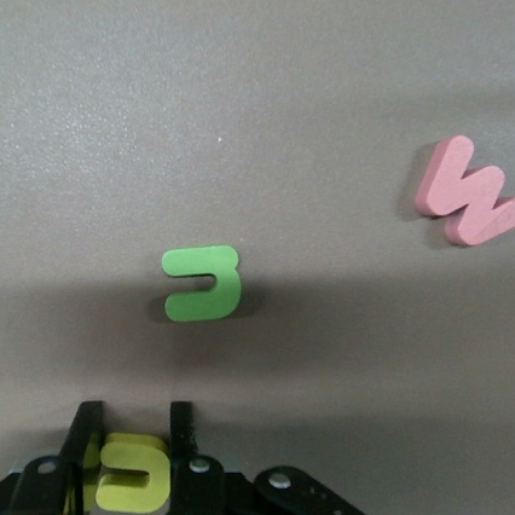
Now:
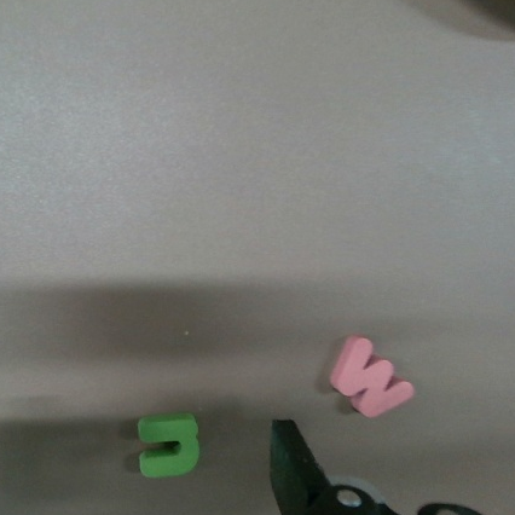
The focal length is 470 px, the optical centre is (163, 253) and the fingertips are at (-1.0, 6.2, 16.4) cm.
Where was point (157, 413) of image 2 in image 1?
[185, 246]
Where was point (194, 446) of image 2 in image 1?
[233, 281]
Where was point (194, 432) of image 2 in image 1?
[232, 261]
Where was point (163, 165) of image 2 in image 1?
out of view
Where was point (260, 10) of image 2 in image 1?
out of view
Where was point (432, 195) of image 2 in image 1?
out of view
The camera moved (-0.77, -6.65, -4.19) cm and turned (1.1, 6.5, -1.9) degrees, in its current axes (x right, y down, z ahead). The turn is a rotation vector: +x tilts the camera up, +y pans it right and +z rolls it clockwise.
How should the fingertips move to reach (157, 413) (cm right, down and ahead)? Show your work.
Match in image 1: (185, 246)
Lens distortion: small
Corrected for the turn = (185, 246) rotated by (-1.1, -6.5, 1.9) degrees = (132, 255)
Shift in y = 255 - 413 = -158 px
Pixels from centre = 255 - 253 = 2 px
Depth = (focal length * move down - pixels from centre * move ahead) / shift = (470 * (-6.65) - 2 * (-4.19)) / (-158) = (-3125.5 - (-8.38)) / (-158) = -3117.12 / (-158) = 19.7 cm
Right of the camera = (x - centre x) * depth / focal length = (157 - 163) * 19.7 / 470 = -0.3 cm
Down from the camera = (y - centre y) * depth / focal length = (413 - 253) * 19.7 / 470 = 6.7 cm
Offset = (right, down, depth) - fingertips = (-0.3, 6.7, 19.7) - (-1.0, 6.2, 16.4) = (0.7, 0.5, 3.3) cm
Is that point where the fingertips would close? no
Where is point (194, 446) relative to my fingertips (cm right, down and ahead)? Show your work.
Match in image 1: (233, 281)
Lens distortion: small
Corrected for the turn = (233, 281) rotated by (-1.1, -6.5, 1.9) degrees = (178, 291)
Shift in y = 291 - 446 = -155 px
Pixels from centre = 291 - 253 = 38 px
Depth = (focal length * move down - pixels from centre * move ahead) / shift = (470 * (-6.65) - 38 * (-4.19)) / (-155) = (-3125.5 - (-159.22)) / (-155) = -2966.28 / (-155) = 19.1 cm
Right of the camera = (x - centre x) * depth / focal length = (194 - 163) * 19.1 / 470 = 1.3 cm
Down from the camera = (y - centre y) * depth / focal length = (446 - 253) * 19.1 / 470 = 7.8 cm
Offset = (right, down, depth) - fingertips = (1.3, 7.8, 19.1) - (-1.0, 6.2, 16.4) = (2.3, 1.6, 2.7) cm
Is that point where the fingertips would close? no
